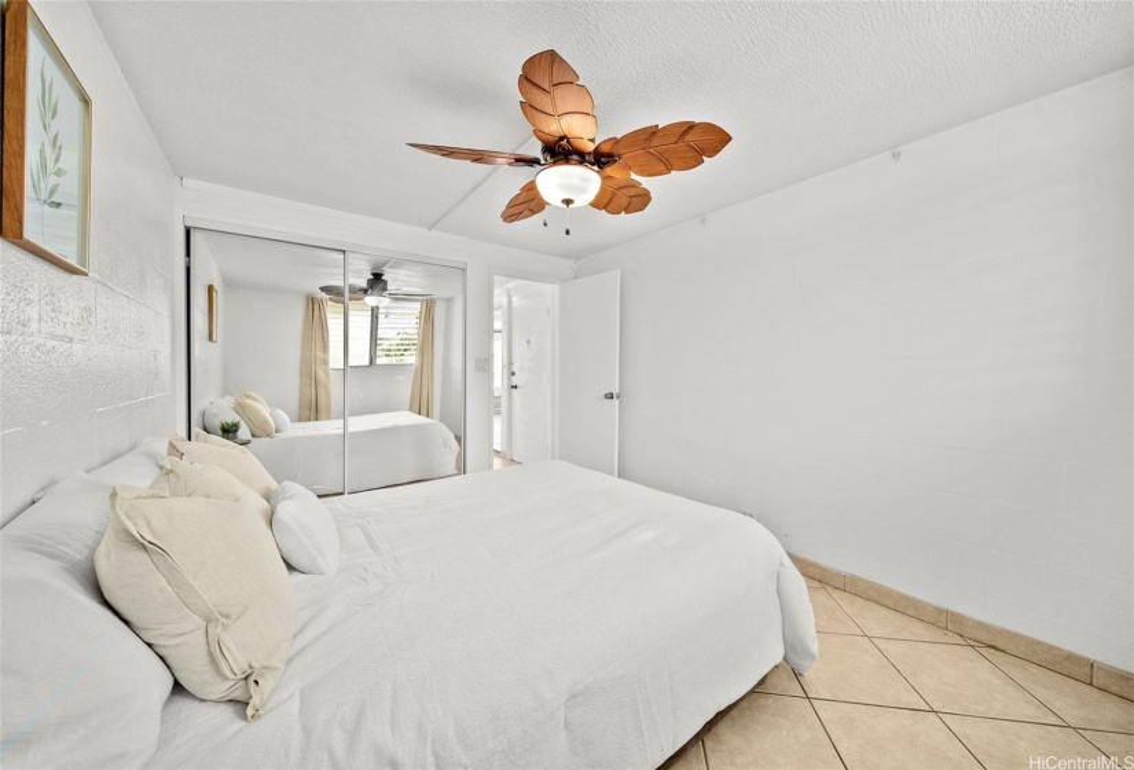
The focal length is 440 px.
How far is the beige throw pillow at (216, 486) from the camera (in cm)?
119.3
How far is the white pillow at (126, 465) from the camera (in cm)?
144.3
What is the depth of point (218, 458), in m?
1.565
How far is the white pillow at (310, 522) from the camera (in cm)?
134.9
